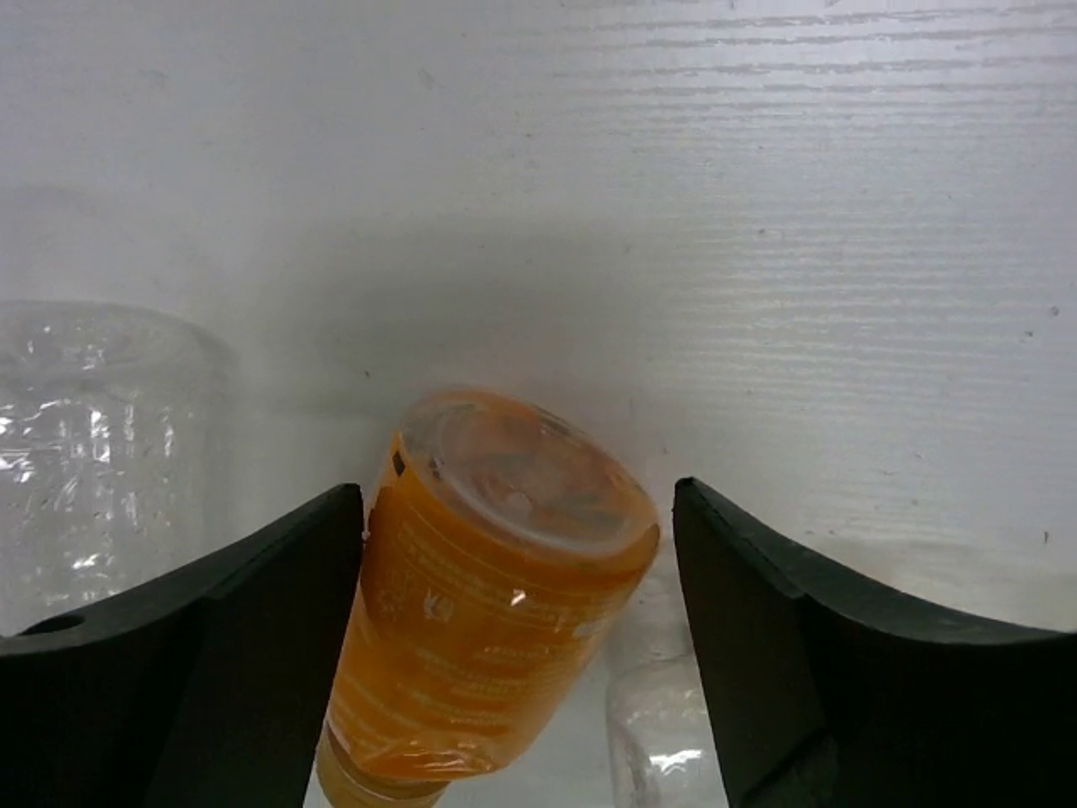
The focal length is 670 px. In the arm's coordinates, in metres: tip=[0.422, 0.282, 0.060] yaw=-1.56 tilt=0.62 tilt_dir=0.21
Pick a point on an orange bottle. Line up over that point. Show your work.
Orange bottle: pixel (488, 590)
Where the gripper would land: (518, 494)
Gap right in the picture: about -0.001 m
Gap up in the picture: about -0.007 m
Picture right, in the arm's axes = (cos(yaw), sin(yaw)) = (cos(-1.56), sin(-1.56)) = (0.011, -1.000)
Picture up, in the arm's axes = (-sin(yaw), cos(yaw)) = (1.000, 0.011)
Move = gap right * picture right + gap up * picture up = -0.001 * (0.011, -1.000) + (-0.007) * (1.000, 0.011) = (-0.007, 0.001) m
New position = tip + move = (0.422, 0.282) + (-0.007, 0.001) = (0.415, 0.283) m
Distance to move = sqrt((-0.007)^2 + 0.001^2) = 0.007 m
Lined up to begin with (within 0.02 m)? 0.007 < 0.02, so yes
